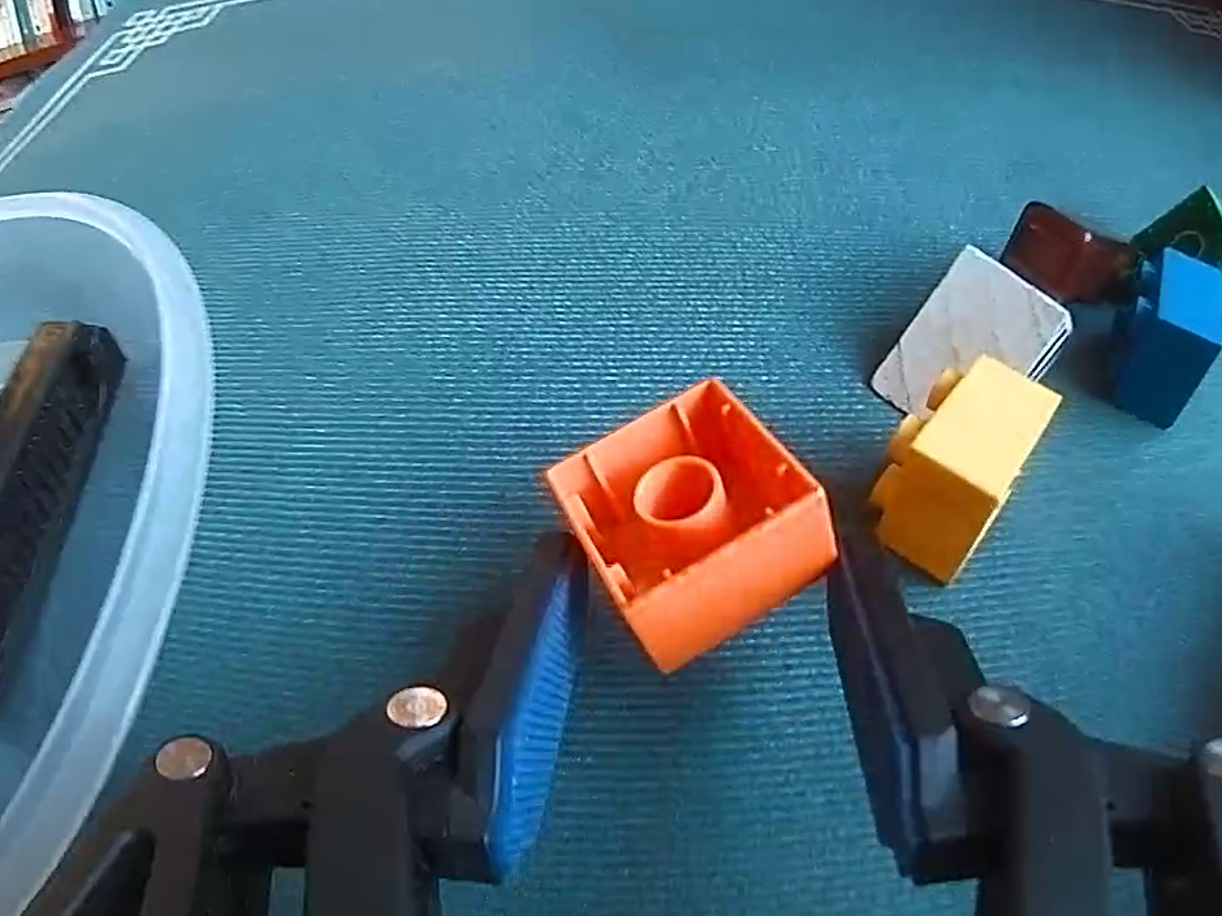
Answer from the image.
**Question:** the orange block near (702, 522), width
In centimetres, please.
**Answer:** 3.2 centimetres

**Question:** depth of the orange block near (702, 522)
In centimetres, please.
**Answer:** 10.6 centimetres

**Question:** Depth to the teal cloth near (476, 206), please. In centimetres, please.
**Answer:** 23.0 centimetres

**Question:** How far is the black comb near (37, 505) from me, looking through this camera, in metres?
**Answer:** 0.124 metres

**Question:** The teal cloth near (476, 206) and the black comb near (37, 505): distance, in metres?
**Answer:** 0.150 metres

